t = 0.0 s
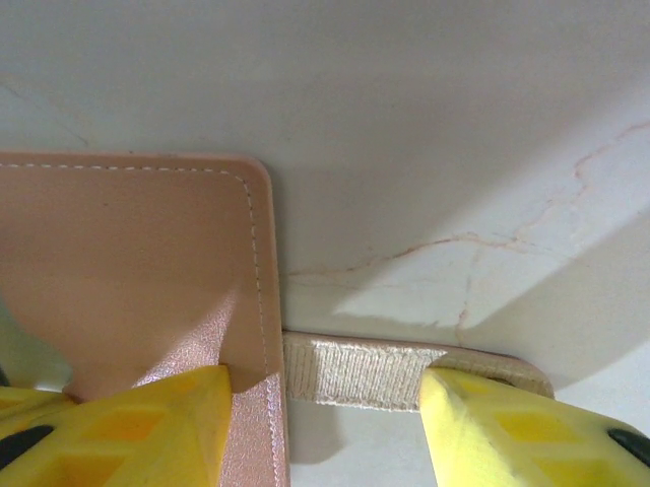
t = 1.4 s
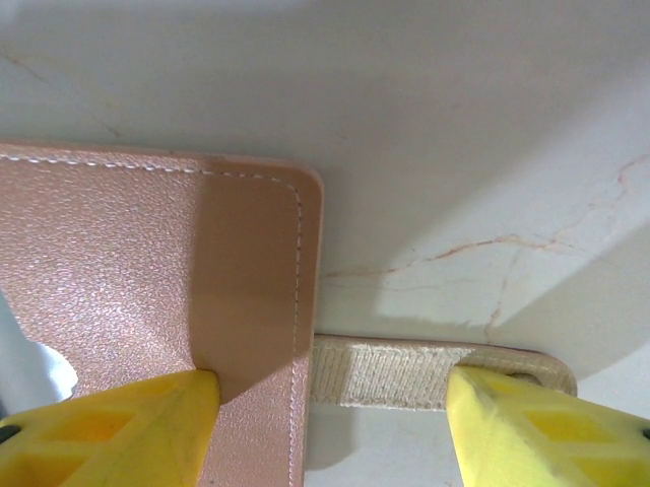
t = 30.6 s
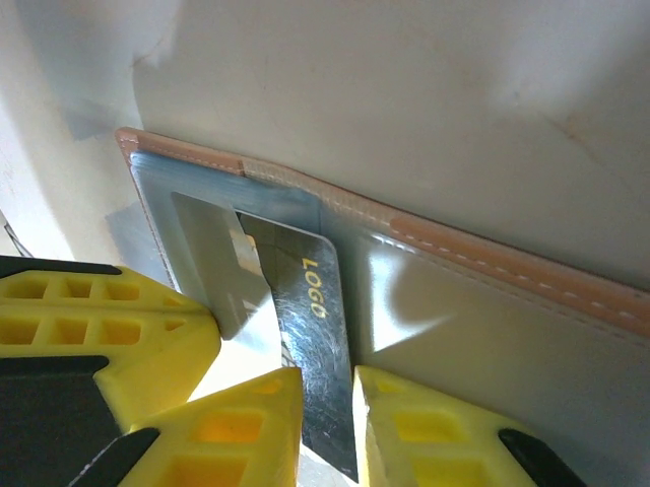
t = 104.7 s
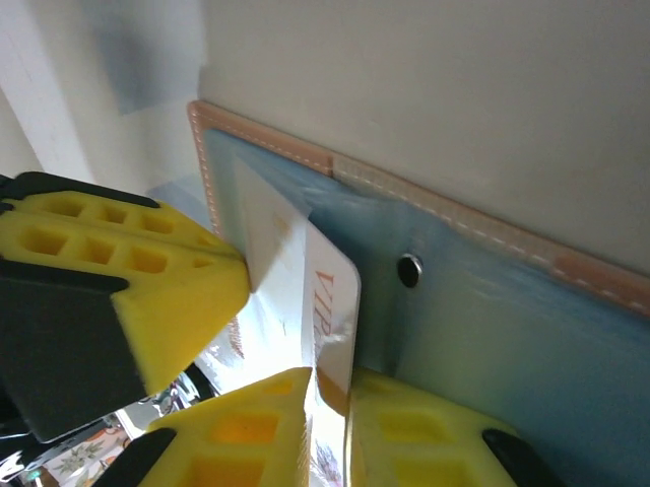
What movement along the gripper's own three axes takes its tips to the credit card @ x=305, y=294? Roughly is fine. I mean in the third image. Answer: 1 cm left, 2 cm up and 1 cm forward.
